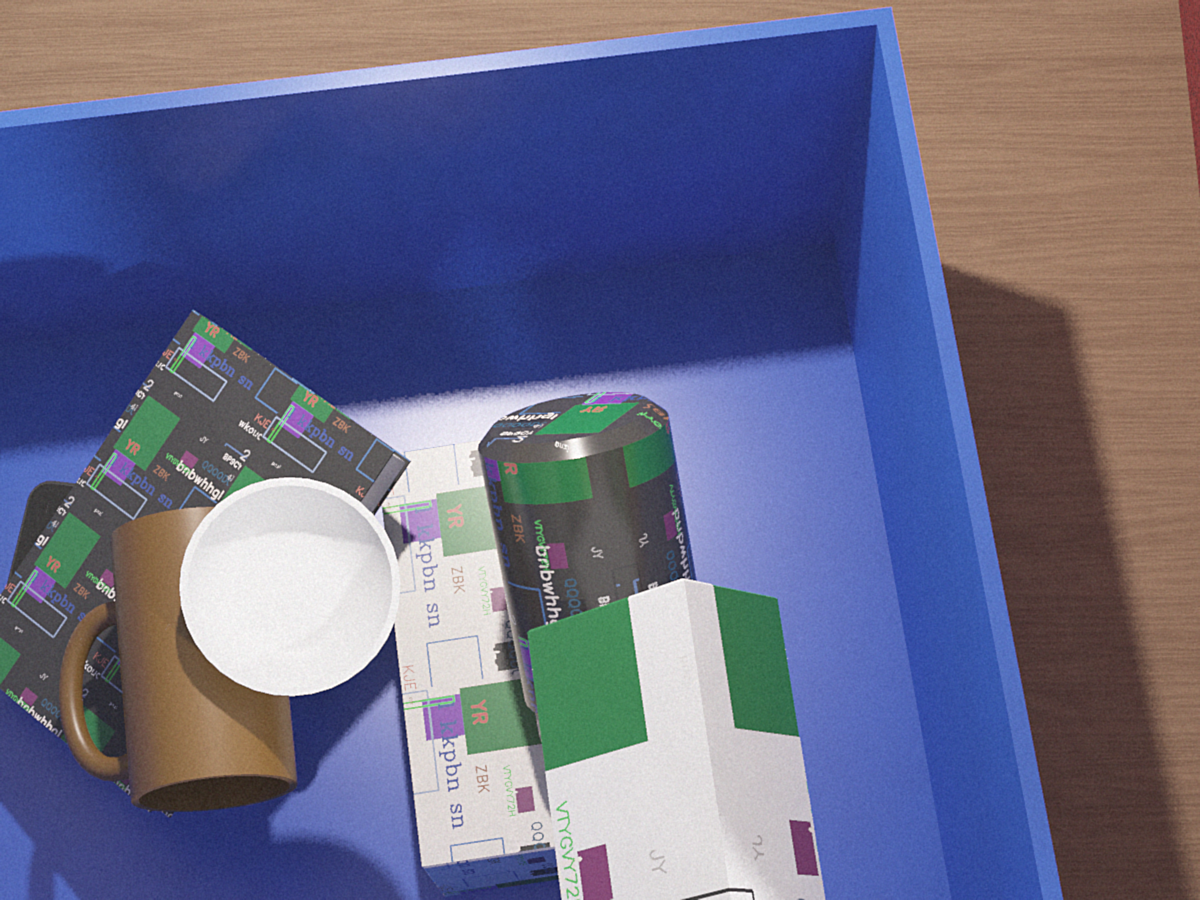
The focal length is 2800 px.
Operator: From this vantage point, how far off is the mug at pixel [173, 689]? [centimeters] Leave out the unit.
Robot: 112
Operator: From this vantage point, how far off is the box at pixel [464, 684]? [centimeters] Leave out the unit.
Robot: 121
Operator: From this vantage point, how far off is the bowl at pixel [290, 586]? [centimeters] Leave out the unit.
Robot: 113
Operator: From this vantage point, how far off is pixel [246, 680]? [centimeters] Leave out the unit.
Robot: 111
